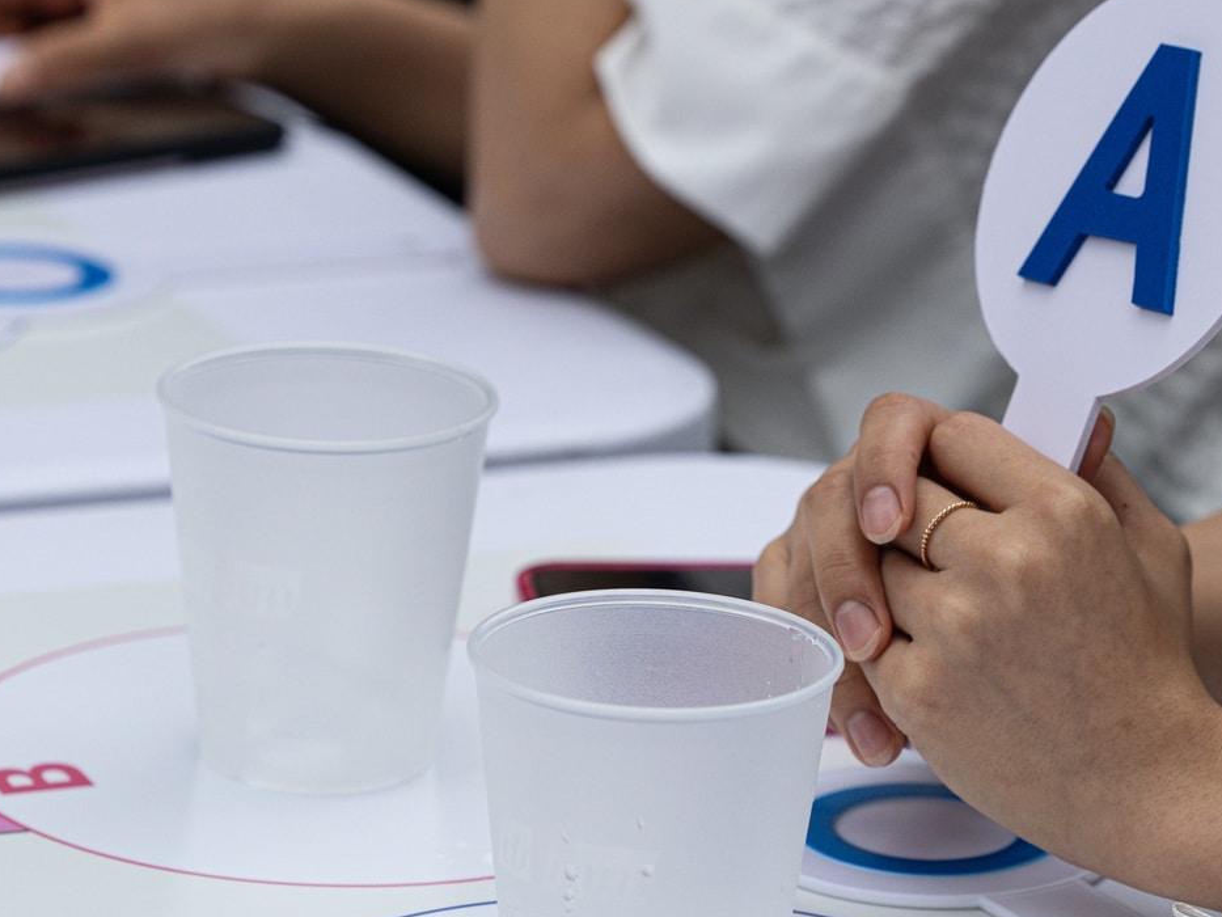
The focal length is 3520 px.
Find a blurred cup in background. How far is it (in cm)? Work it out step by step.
Pixel: (324, 556)
Edges: (316, 790), (328, 346)
Size in the image = sqrt((328 - 316)**2 + (790 - 346)**2) = 444 px
Physical size ~ 10.2 cm
Distance = focal length * physical size / size in the image = 3520 * 10.2 / 444 = 80.9 cm
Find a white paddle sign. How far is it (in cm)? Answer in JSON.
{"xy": [1136, 195], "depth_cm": 76.8}
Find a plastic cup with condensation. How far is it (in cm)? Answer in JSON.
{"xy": [646, 824], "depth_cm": 68.2}
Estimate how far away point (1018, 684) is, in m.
0.767
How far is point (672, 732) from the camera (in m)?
0.675
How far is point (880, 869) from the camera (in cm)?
79.5
